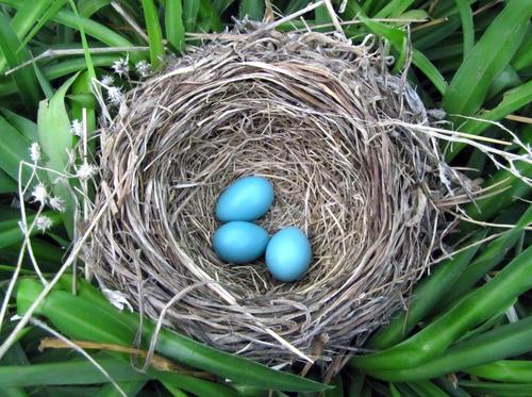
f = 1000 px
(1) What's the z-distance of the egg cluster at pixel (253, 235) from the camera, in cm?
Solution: 46.3 centimeters
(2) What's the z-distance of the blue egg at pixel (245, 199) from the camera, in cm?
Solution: 47.0 centimeters
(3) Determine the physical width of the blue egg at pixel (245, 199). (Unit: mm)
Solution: 20 millimeters
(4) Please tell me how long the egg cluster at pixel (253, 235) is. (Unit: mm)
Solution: 53 millimeters
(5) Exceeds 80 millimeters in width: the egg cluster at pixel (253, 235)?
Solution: Nope
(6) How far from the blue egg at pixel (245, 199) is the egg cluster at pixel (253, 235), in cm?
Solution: 1.8 centimeters
